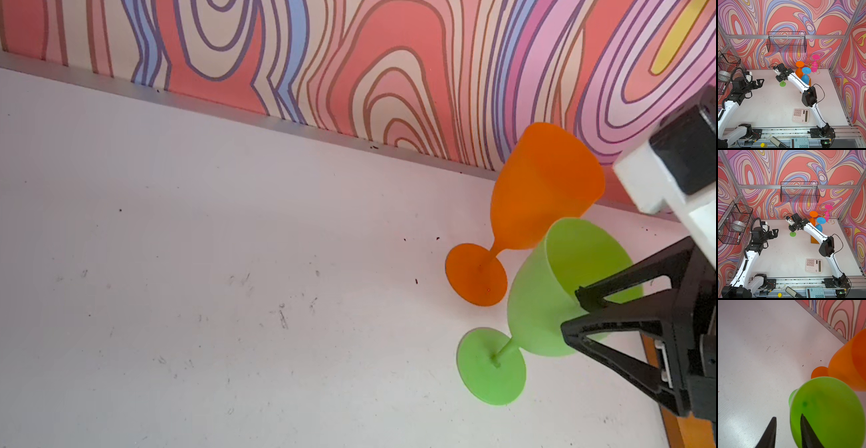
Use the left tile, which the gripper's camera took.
the depth at the spot at <404, 3> in m? No need to be exact.

0.47

Measure the spot at <305, 233> to the spot at <88, 345>, straight line. [m] No need to be exact.

0.18

Would you say the spot at <305, 233> or the spot at <52, 352> is farther from the camera?

spot at <305, 233>

